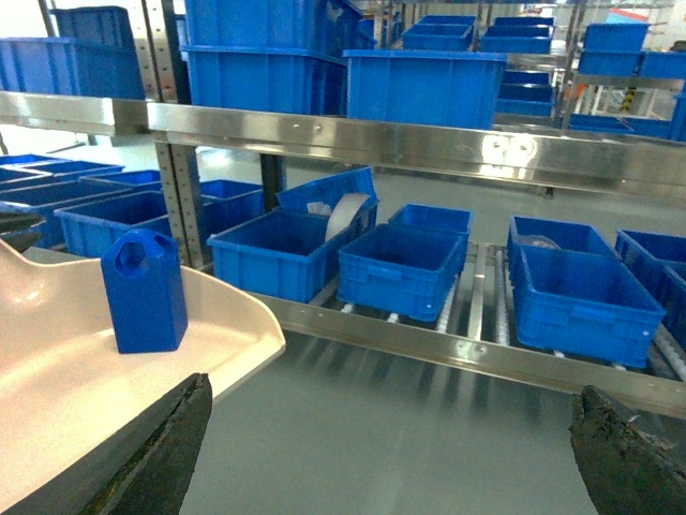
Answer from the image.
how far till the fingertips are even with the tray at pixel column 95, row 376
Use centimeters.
14.3 centimeters in the pointing direction.

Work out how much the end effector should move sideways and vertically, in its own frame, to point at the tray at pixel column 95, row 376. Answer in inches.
The gripper should go 7.6 inches left and 5.8 inches down.

